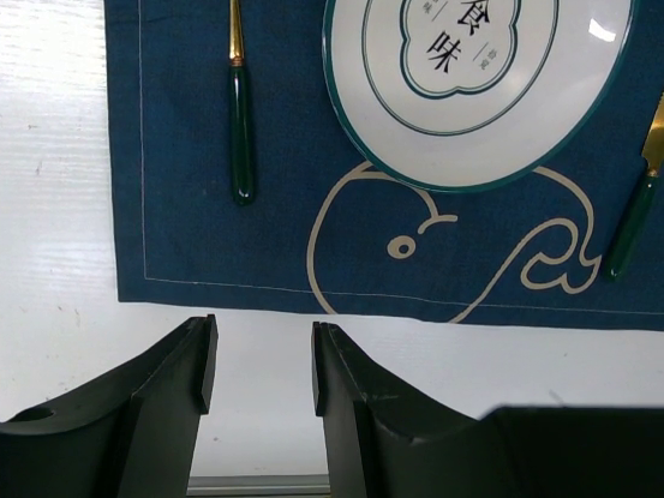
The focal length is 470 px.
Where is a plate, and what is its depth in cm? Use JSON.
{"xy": [460, 87], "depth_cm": 28.7}
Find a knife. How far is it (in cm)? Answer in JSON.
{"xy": [617, 258], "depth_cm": 34.8}
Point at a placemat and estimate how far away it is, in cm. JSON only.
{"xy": [340, 238], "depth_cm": 32.7}
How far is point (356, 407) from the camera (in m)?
0.080
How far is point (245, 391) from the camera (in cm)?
38.4
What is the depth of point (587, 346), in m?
0.394
